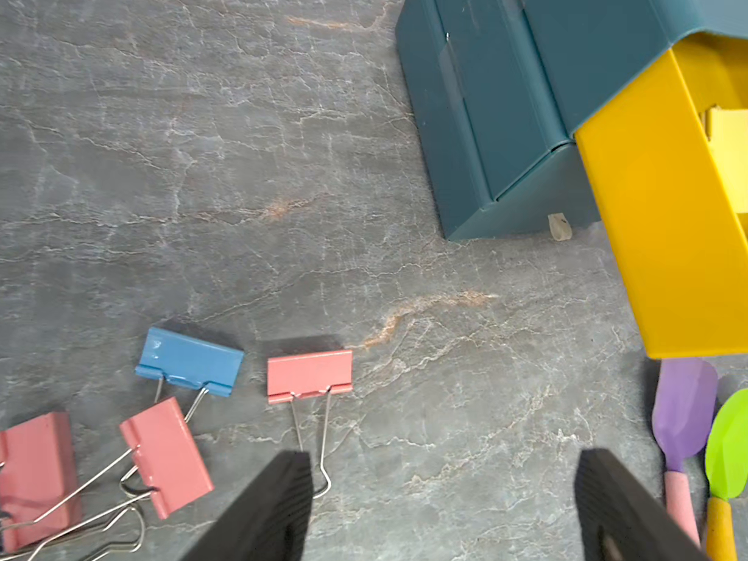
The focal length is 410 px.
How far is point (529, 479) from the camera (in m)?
0.307
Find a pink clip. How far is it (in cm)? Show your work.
Location: (308, 374)
Edges: (267, 381), (352, 371)
Size in the image = sqrt((352 - 267)^2 + (381 - 371)^2) = 86 px
True size ≈ 5.1 cm
Depth = focal length * true size / size in the image = 410 * 5.1 / 86 = 24.3 cm
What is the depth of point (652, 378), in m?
0.393
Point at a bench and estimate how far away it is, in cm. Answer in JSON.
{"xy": [99, 130], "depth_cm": 26.6}
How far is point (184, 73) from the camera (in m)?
0.302
